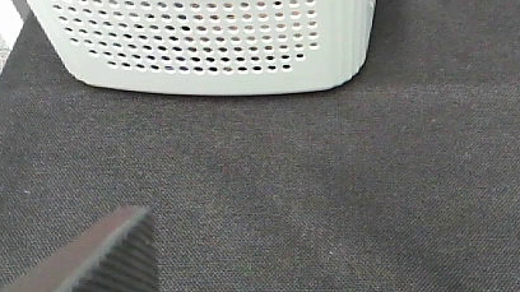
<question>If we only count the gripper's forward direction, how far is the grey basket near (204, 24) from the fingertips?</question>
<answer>29.3 cm</answer>
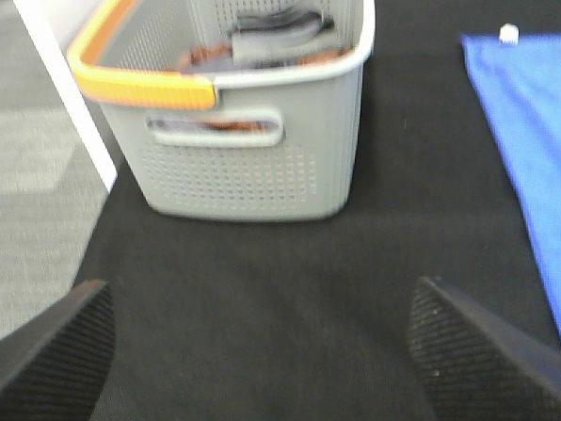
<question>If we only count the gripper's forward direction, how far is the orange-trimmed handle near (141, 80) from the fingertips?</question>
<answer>27.1 cm</answer>
